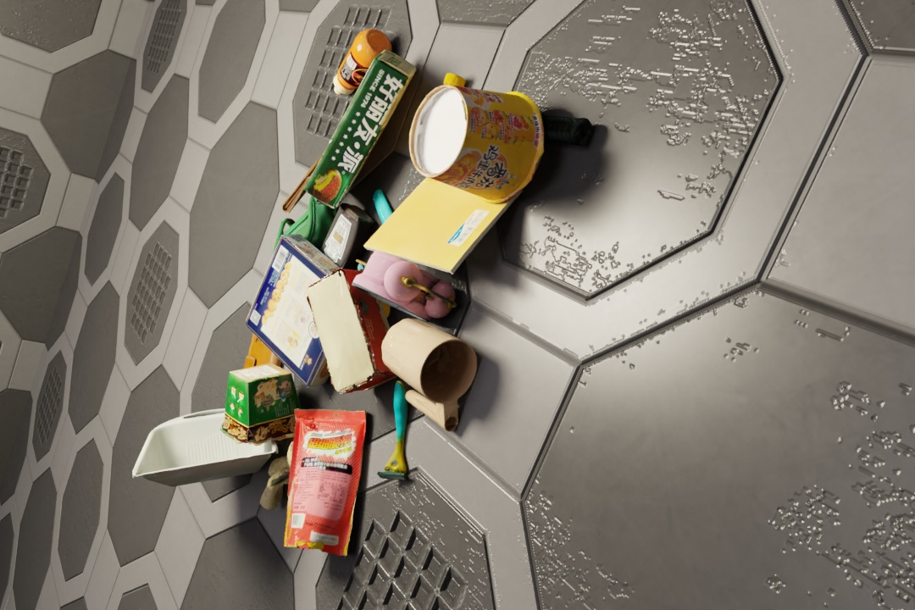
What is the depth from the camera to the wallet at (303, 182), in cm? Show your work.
Edge pixels: (319, 160), (282, 210)
Physical span across the view ≈ 10.8 cm
Span in pixels = √((319 − 282)² + (210 − 160)²) = 62 px
Focal length ≈ 780 px
Distance = focal length × physical span ÷ span in pixels = 780 × 10.8 ÷ 62 = 135.9 cm
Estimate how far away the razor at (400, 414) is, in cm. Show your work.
Edge pixels: (395, 382), (395, 479)
Physical span across the view ≈ 13.2 cm
Span in pixels = 479 − 382 = 97 px
Distance = focal length × physical span ÷ span in pixels = 780 × 13.2 ÷ 97 = 106.1 cm
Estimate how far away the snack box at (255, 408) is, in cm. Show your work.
Edge pixels: (260, 365), (260, 442)
Physical span across the view ≈ 12.6 cm
Span in pixels = 442 − 365 = 77 px
Distance = focal length × physical span ÷ span in pixels = 780 × 12.6 ÷ 77 = 127.6 cm
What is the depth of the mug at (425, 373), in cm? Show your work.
Edge pixels: (381, 341), (471, 386)
Physical span across the view ≈ 12.8 cm
Span in pixels = √((471 − 381)² + (386 − 341)²) = 101 px
Distance = focal length × physical span ÷ span in pixels = 780 × 12.8 ÷ 101 = 98.9 cm
